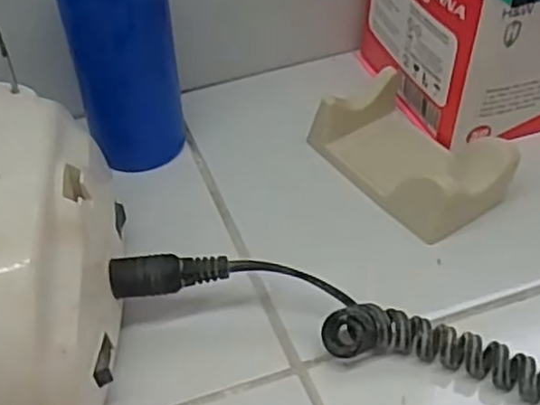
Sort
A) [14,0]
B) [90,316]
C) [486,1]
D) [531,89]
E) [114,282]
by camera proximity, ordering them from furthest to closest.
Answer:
[14,0], [531,89], [486,1], [114,282], [90,316]

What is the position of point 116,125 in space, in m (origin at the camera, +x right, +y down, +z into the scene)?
(-0.076, -0.038, 0.334)

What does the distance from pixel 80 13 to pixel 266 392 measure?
178mm

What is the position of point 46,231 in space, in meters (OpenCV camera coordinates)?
(-0.076, 0.010, 0.229)

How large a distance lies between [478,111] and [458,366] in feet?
0.425

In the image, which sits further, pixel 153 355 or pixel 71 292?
pixel 153 355

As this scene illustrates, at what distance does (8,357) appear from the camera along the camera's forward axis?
20.8 cm

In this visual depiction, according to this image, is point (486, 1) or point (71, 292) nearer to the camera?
point (71, 292)

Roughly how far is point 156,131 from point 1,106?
0.095 m

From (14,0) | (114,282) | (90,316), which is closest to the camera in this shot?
(90,316)

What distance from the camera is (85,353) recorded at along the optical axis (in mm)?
233

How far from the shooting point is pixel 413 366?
0.270 meters

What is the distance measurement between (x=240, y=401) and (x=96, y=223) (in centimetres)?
8.7

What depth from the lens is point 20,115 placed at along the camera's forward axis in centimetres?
25.8

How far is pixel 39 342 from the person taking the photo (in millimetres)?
215

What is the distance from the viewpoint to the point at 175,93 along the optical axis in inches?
13.58

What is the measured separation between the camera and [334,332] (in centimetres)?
27.1

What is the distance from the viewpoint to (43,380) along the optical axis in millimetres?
217

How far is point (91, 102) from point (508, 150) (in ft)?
0.625

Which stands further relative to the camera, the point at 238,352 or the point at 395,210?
the point at 395,210

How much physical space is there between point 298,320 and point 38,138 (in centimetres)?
12.8

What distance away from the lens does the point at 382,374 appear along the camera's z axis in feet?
0.880

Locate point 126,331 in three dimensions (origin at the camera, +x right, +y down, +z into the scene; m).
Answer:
(-0.058, 0.052, 0.275)
